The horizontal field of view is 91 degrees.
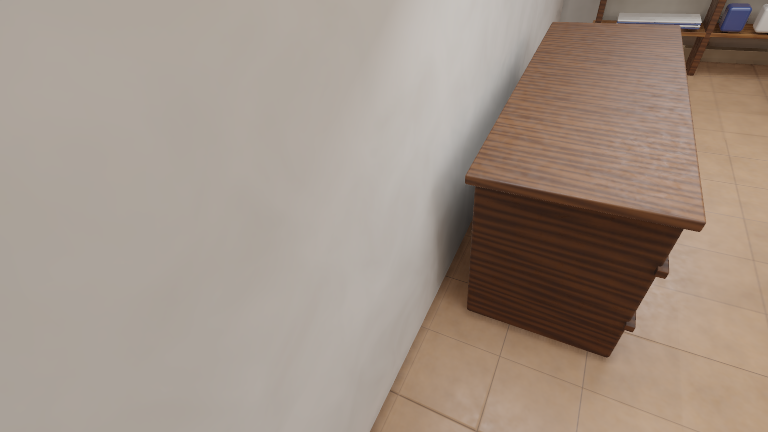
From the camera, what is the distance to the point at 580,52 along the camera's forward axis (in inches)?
93.19

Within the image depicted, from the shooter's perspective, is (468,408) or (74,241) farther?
(468,408)

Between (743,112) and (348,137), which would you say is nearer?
(348,137)

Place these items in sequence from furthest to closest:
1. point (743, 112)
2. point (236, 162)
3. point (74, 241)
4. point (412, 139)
point (743, 112) > point (412, 139) > point (236, 162) > point (74, 241)

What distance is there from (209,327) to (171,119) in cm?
39.6

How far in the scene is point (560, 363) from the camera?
1.937 m

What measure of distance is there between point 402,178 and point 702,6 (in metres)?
4.641

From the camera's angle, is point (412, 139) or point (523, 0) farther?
point (523, 0)

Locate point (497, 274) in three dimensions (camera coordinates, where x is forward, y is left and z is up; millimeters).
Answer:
(1899, -569, -293)

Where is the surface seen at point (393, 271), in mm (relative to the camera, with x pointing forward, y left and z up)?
(1566, -39, -229)

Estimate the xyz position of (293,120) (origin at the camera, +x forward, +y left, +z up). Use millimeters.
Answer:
(805, 192, 203)

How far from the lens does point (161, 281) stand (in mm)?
614

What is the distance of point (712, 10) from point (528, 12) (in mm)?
2441

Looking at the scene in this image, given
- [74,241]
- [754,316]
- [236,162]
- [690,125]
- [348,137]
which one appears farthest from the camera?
[754,316]

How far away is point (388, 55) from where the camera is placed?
110.3 cm

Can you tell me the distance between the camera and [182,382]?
0.703 m

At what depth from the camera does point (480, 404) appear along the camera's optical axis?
183.1cm

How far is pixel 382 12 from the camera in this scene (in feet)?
3.341

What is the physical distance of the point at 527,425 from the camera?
174.1 centimetres

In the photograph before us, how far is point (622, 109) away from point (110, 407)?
2.136 metres

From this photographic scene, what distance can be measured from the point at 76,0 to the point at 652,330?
8.306 feet

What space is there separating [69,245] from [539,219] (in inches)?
59.32

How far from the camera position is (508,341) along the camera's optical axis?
6.744 ft
